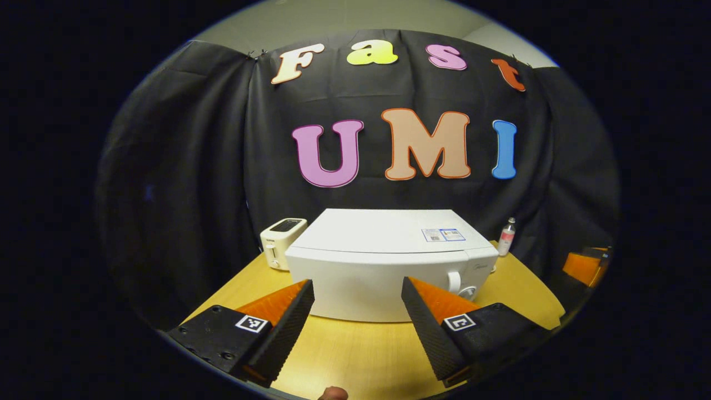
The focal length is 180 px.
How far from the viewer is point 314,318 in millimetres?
361

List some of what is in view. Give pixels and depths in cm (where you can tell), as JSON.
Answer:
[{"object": "toaster", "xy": [281, 240], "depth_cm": 55.0}, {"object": "table", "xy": [344, 356]}, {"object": "microwave", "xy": [383, 261], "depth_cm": 26.7}, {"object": "bottle", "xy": [506, 235], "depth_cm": 47.9}]

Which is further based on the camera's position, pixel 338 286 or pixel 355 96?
pixel 355 96

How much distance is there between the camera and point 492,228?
621 mm

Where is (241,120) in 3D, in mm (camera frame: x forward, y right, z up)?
(680, -585, 485)

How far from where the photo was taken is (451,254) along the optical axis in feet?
0.86

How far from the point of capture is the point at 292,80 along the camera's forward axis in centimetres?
63.0

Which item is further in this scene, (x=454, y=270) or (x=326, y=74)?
(x=326, y=74)

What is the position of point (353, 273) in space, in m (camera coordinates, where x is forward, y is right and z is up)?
(0.277, -0.003, -0.133)

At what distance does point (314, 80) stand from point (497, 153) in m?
0.88

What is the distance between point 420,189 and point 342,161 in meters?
0.33

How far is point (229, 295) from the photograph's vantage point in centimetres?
39.2

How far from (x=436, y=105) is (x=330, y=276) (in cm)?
72.9

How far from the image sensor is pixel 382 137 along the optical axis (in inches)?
24.48

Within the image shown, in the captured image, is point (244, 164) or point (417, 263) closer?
point (417, 263)

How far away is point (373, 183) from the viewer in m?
0.69

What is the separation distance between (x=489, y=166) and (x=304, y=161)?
0.79 m

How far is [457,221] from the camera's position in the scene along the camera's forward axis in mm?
392
